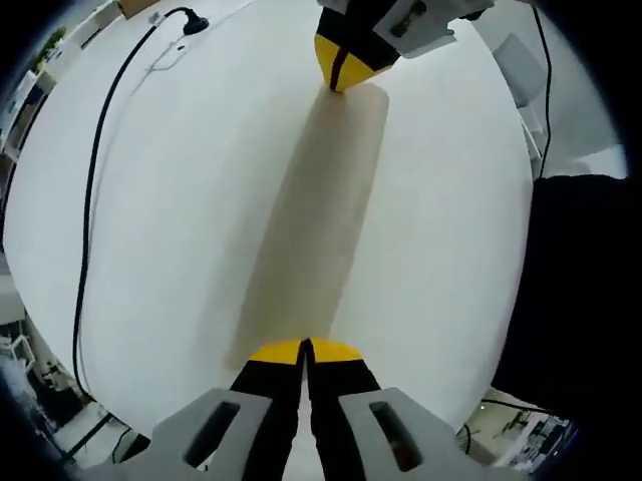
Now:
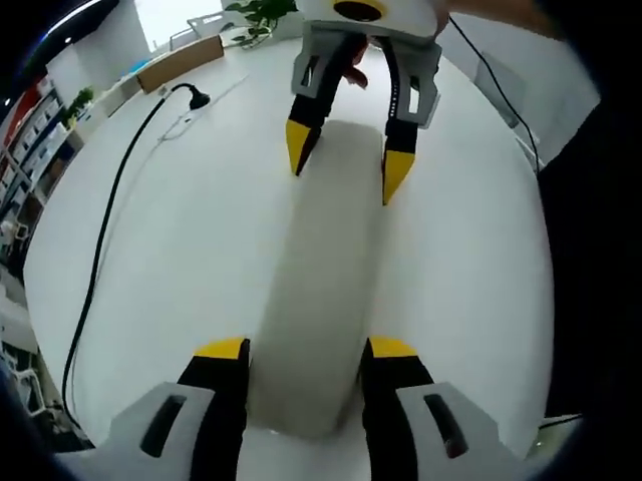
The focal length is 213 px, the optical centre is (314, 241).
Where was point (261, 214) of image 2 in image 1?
[276, 169]
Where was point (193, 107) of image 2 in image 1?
[187, 33]
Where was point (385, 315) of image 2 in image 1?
[385, 278]
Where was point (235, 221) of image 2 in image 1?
[247, 175]
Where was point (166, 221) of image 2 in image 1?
[163, 172]
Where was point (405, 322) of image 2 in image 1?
[399, 286]
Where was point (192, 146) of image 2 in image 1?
[187, 79]
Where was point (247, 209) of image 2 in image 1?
[260, 162]
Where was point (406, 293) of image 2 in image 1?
[404, 261]
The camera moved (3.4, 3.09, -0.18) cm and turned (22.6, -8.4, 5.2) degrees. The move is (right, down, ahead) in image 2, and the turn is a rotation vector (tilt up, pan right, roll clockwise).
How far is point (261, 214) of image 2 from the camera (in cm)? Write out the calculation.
Same point in image 1: (276, 169)
Lens distortion: small
Corrected for the turn = (276, 169) rotated by (-22.6, 8.4, -5.2) degrees = (307, 258)
Disparity in x = 307 − 261 = 46 px
Pixels from centre = 307 − 314 = -7 px
Depth = (focal length × move right − pixels from centre × move ahead) / disparity = (213 × 3.4 − (-7) × (-0.18)) / 46 = (724.2 − 1.26) / 46 = 722.94 / 46 = 15.7 cm
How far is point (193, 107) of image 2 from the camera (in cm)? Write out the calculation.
Same point in image 1: (187, 33)
Lens distortion: too large to triangulate
Depth ≈ 25.3 cm
